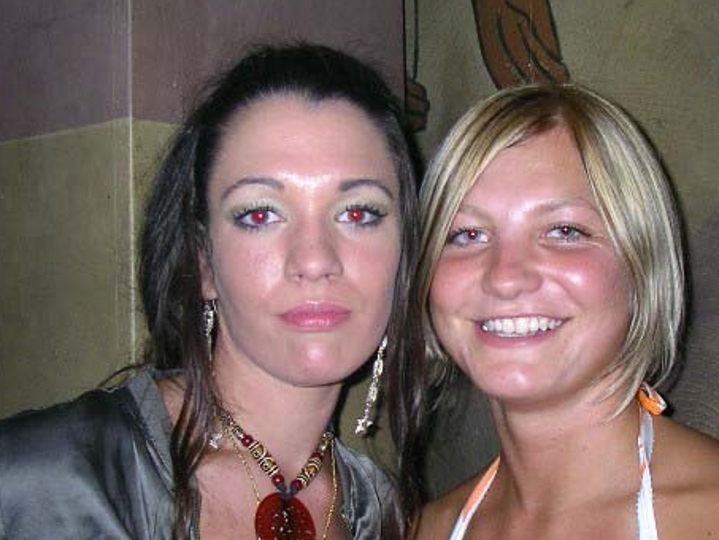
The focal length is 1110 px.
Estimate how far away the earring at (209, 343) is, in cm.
77.0
